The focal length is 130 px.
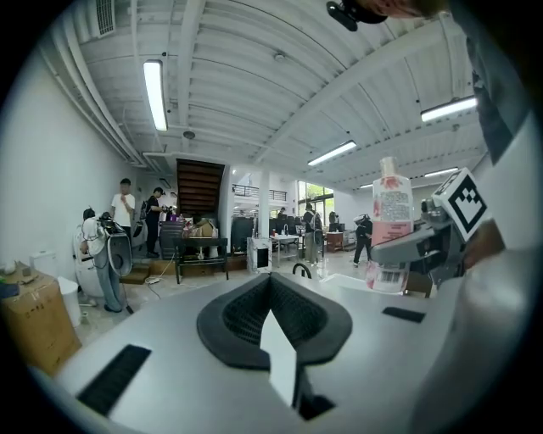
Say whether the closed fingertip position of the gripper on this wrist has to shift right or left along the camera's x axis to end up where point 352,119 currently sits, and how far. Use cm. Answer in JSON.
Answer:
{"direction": "right", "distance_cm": 144.0}

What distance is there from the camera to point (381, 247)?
0.157m

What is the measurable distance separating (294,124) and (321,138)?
949 millimetres

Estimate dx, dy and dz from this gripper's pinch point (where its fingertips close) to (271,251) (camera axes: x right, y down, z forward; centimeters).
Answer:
(-4.3, 81.9, 290.6)

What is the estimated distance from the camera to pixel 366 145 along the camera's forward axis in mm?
2493

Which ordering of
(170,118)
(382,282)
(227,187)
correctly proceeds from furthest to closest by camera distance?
(227,187) → (170,118) → (382,282)

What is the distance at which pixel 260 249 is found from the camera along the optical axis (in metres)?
2.886

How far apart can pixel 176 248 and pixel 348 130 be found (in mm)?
4069

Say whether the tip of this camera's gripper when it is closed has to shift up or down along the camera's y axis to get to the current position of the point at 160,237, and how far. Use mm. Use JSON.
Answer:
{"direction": "down", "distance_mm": 442}

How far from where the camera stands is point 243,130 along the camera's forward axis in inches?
87.98

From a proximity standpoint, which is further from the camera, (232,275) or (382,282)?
(232,275)

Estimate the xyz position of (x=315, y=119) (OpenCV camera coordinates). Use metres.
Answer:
(0.764, -1.729, 1.913)

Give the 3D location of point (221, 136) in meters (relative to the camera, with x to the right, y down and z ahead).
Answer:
(-1.095, -1.673, 2.366)

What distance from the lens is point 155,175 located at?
3.296m

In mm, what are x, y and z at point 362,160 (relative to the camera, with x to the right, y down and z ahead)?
(2758, -1679, 3269)

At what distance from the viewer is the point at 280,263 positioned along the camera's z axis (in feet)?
12.103

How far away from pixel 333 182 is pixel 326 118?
4024 mm

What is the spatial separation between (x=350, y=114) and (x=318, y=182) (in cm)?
335.6

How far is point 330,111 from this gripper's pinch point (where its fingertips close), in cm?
258.1

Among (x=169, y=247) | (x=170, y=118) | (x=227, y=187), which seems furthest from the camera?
(x=227, y=187)

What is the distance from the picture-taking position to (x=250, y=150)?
9.894 feet

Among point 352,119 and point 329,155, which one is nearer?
point 352,119

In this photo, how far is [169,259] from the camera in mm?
2316

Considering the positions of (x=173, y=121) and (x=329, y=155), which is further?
(x=329, y=155)

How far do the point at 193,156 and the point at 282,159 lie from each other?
93.61 inches

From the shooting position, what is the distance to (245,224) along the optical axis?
3.466 meters

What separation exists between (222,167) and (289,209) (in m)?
3.904
